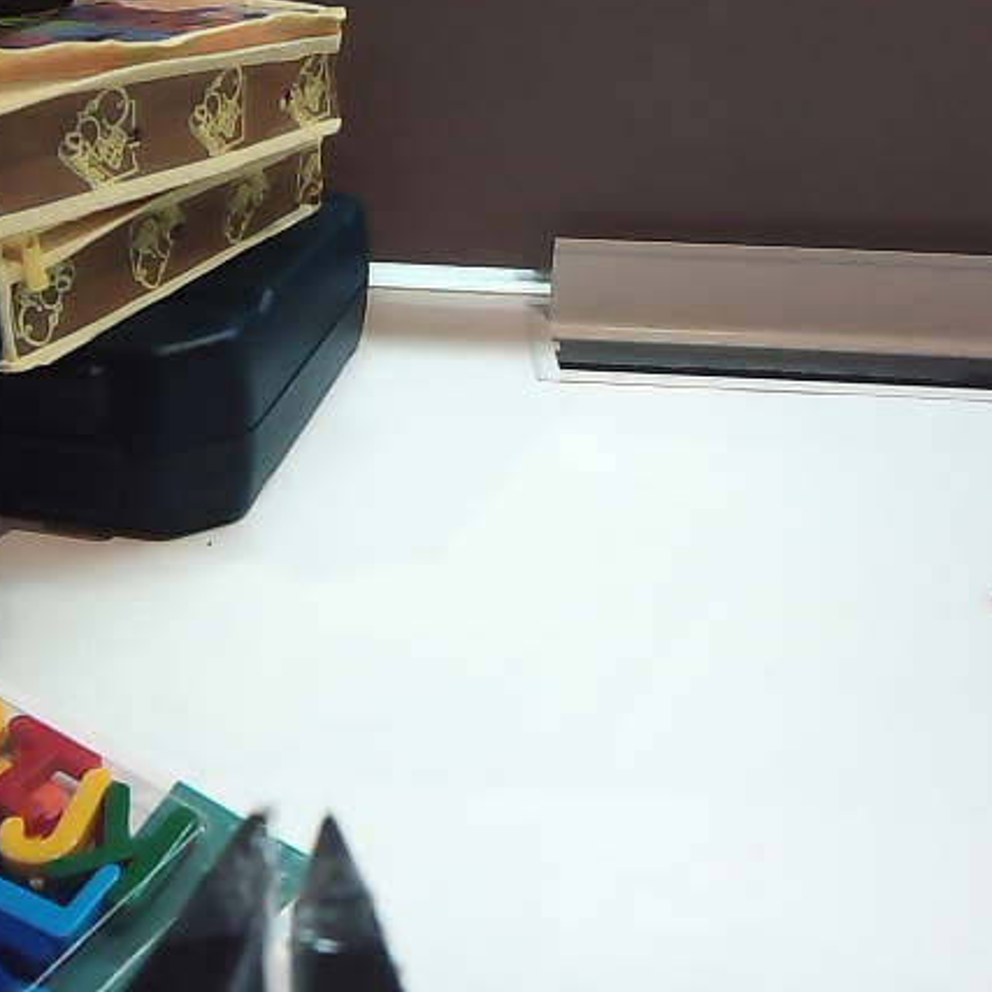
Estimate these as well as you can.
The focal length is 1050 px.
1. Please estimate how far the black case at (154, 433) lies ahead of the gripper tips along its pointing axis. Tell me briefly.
Around 30.1 cm forward.
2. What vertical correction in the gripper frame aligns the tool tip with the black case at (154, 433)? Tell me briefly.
Move 12.2 cm down.
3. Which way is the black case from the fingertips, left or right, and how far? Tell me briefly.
8.9 cm left.
